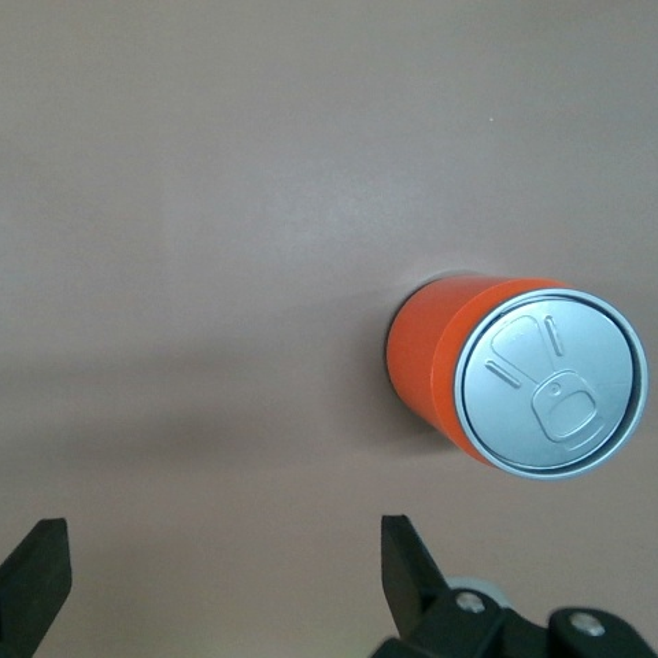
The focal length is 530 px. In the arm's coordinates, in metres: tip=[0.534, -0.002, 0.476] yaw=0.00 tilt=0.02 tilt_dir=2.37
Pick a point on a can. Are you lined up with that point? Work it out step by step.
Can: at (505, 377)
Spot straight below the gripper: (255, 340)
Error right in the picture ≈ 0.214 m
Error up in the picture ≈ -0.010 m
Picture right, in the arm's axes = (cos(yaw), sin(yaw)) = (cos(0.00), sin(0.00)) = (1.000, 0.000)
Picture up, in the arm's axes = (-sin(yaw), cos(yaw)) = (0.000, 1.000)
Move = error right × picture right + error up × picture up = 0.214 × (1.000, 0.000) + (-0.010) × (0.000, 1.000) = (0.214, -0.010) m
New position = tip + move = (0.534, -0.002) + (0.214, -0.010) = (0.748, -0.012) m
Distance to move = √(0.214² + (-0.010)²) = 0.214 m
Lined up (within 0.02 m)? 0.214 ≥ 0.02, so no
